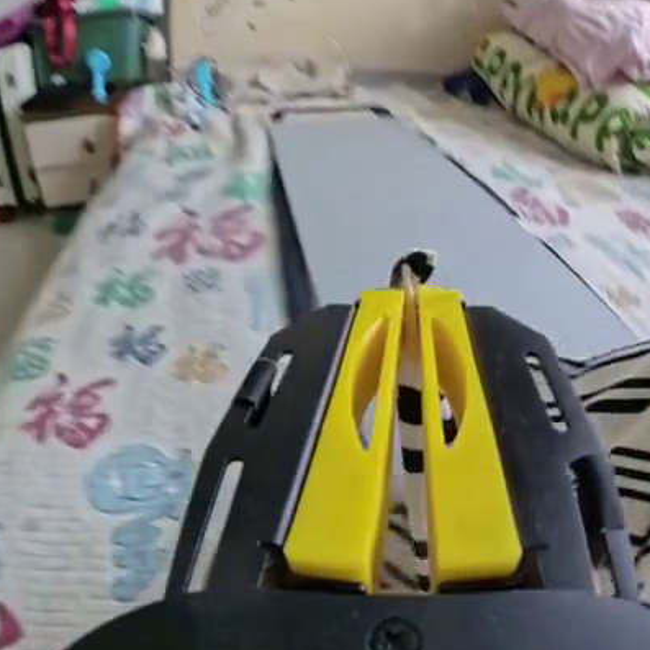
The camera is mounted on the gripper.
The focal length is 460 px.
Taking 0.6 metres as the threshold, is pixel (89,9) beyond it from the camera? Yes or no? yes
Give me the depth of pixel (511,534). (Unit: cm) 6.2 centimetres
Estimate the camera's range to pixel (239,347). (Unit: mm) 647 millimetres
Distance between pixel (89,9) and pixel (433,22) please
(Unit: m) 1.720 metres
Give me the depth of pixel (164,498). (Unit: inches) 18.6 inches
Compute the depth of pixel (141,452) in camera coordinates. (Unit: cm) 51.8 centimetres
